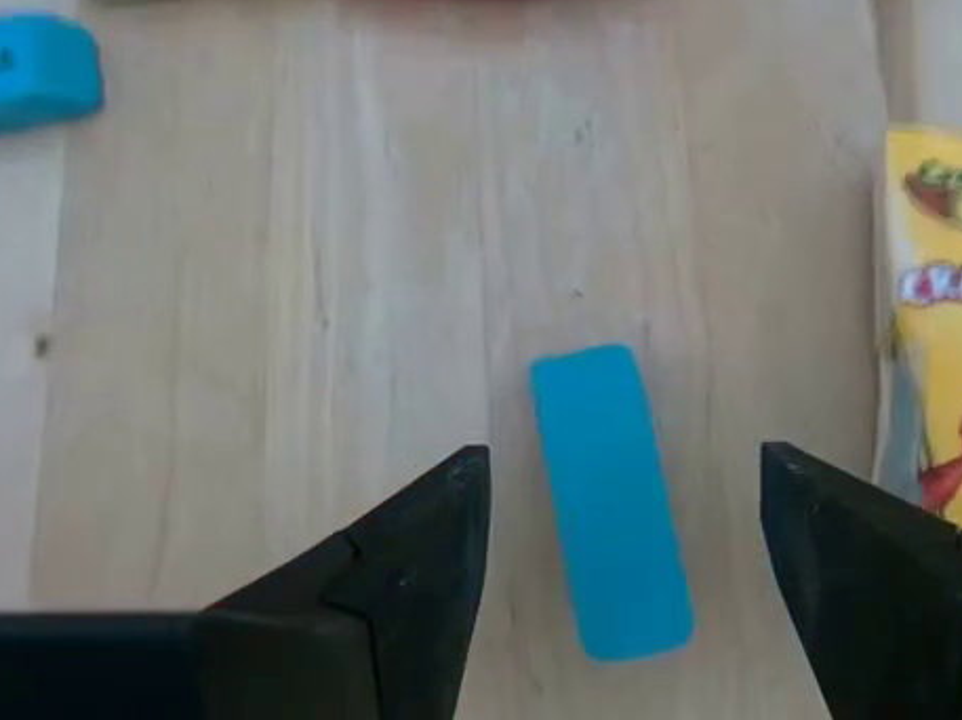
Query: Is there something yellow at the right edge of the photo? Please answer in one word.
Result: Yes
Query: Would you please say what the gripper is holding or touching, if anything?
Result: The gripper doesn't appear to be holding anything; its jaws are open on either side of a blue block.
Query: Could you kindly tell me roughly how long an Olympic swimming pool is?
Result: About 50 metres
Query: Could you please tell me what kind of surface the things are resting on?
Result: A light wooden surface
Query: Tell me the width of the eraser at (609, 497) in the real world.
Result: 0.9in
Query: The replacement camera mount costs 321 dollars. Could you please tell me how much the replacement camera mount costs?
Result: 321 dollars
